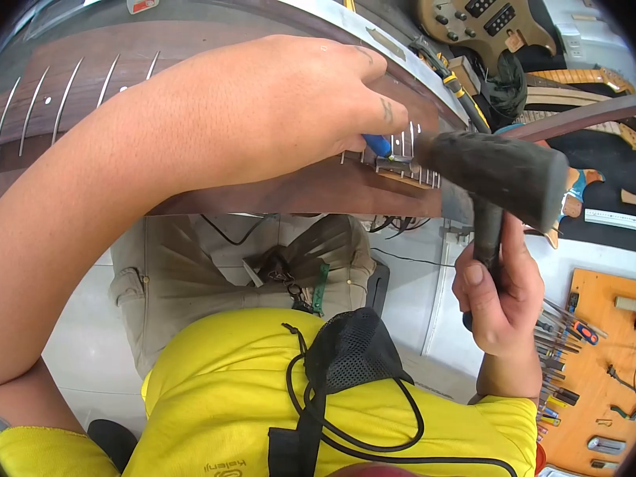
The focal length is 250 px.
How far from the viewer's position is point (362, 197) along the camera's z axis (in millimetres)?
230

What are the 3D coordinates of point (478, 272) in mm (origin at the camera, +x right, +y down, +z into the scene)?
(120, 24, 152)

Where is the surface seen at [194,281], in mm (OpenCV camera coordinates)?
(-196, 66, 349)

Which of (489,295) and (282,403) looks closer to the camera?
(489,295)

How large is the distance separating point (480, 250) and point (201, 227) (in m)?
0.898

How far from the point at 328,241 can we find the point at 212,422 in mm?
462

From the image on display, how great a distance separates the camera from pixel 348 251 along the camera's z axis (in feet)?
1.815

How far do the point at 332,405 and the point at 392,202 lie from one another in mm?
221

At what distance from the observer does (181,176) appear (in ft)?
0.297

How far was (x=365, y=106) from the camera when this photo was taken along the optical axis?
0.350 feet

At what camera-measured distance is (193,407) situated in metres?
0.163

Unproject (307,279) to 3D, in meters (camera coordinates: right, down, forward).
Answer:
(-0.022, 0.084, 0.496)

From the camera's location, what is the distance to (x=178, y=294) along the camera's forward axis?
328mm

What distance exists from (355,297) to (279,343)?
278mm

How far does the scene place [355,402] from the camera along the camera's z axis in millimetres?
213

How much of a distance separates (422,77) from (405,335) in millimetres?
943

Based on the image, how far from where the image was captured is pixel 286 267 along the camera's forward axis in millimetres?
518

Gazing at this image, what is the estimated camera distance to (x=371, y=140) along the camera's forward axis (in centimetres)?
16.9

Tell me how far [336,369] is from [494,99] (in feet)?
2.219
